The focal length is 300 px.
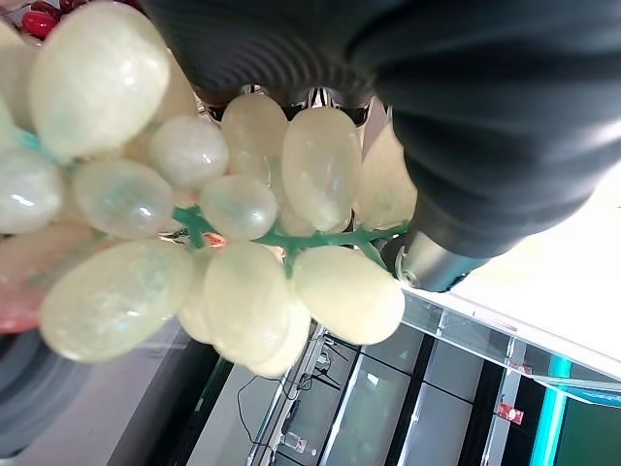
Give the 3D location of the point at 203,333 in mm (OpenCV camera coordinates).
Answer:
(-37, 27, 100)

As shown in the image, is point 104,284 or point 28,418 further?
point 28,418

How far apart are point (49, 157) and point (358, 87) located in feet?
0.257

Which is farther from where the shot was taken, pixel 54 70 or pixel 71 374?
pixel 71 374

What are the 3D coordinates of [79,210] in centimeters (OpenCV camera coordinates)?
(-6.6, -1.2, 8.5)

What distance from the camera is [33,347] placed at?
0.389ft

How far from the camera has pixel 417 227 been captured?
0.077m

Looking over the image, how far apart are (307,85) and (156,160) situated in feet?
0.155

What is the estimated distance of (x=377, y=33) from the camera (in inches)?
1.78

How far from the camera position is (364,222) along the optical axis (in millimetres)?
102

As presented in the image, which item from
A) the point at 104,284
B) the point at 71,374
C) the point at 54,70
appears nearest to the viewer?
the point at 54,70

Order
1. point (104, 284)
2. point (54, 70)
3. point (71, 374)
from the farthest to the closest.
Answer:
1. point (71, 374)
2. point (104, 284)
3. point (54, 70)

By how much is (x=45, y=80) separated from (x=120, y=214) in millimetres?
33

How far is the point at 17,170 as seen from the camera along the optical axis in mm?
71

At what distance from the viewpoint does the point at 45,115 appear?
0.067 metres

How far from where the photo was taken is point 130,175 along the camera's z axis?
8.2 centimetres

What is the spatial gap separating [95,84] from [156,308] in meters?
0.058

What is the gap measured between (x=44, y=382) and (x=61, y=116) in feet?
0.411

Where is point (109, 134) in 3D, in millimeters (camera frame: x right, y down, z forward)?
(-48, -28, 71)

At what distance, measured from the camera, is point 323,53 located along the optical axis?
5.6cm

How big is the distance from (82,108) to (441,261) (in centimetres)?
8.9

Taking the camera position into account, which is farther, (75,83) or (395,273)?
(395,273)

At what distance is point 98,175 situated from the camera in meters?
0.080
